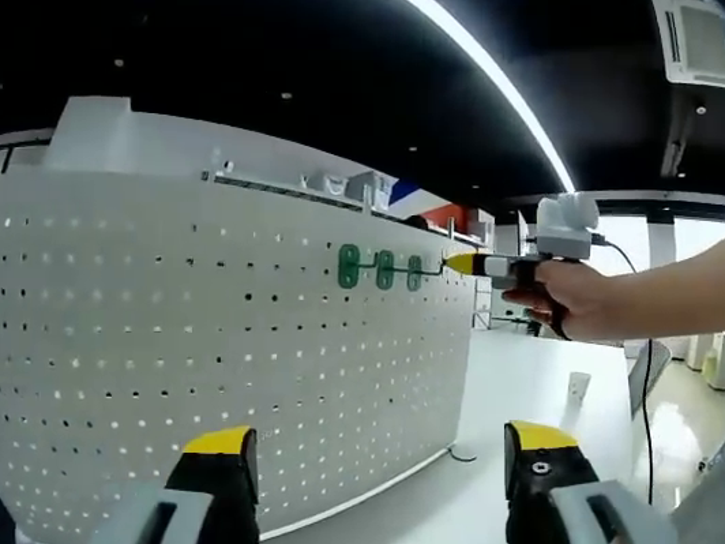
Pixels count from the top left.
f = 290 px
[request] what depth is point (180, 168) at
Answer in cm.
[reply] 213.4 centimeters
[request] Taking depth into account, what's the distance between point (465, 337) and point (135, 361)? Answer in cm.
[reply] 45.4 centimeters
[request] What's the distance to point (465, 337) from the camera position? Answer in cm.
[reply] 45.1 centimeters
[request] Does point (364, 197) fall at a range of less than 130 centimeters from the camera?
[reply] no
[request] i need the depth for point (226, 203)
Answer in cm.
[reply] 21.2 centimeters
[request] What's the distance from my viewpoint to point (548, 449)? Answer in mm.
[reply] 69 millimeters
